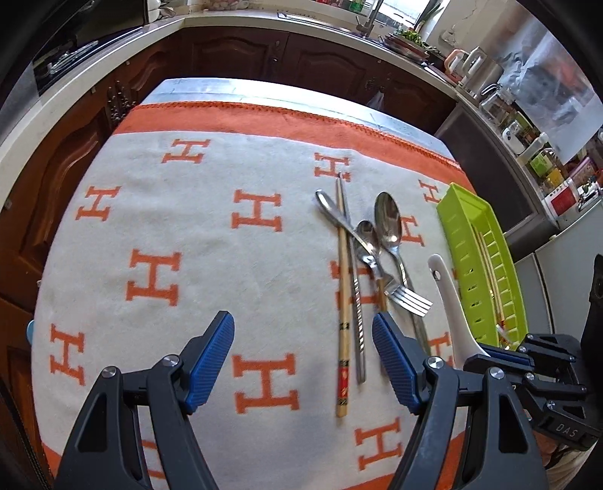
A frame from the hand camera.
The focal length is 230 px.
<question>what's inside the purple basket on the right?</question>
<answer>the basket on the right is actually green, not purple, and it has some thin sticks in it.</answer>
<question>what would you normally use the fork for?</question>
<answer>it's normally used for picking up and eating food.</answer>
<question>What's the distance to pixel (417,241) from the camera position? (Unit: centimeters)</question>
<answer>25.2</answer>
<question>Say whether the point at (358,313) sits closer to the lens than the large spoon at (388,222) does. Reply YES or NO.</question>
<answer>YES.</answer>
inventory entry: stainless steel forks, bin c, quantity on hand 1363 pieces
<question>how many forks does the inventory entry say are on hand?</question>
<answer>the entry lists 1363 pieces on hand.</answer>
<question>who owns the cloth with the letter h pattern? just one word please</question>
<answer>unknown</answer>
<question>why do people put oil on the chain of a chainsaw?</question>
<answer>it cuts down friction and heat so the chain and bar wear more slowly.</answer>
